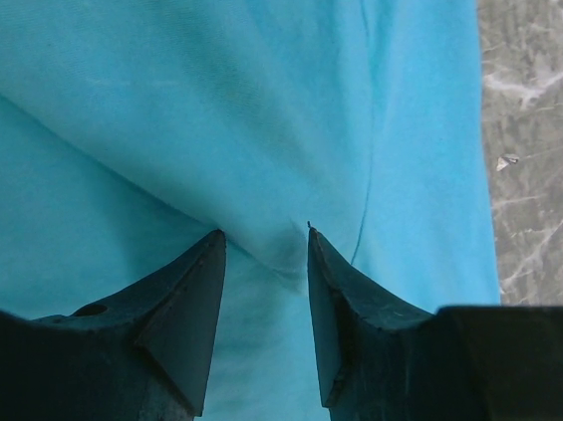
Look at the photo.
Along the direction of approach, how far does the turquoise cloth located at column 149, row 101 lie ahead of the tips?
Answer:
0.020 metres
Relative to the gripper, how far over to the left or right is the turquoise cloth?
Answer:
left: 0.036 metres
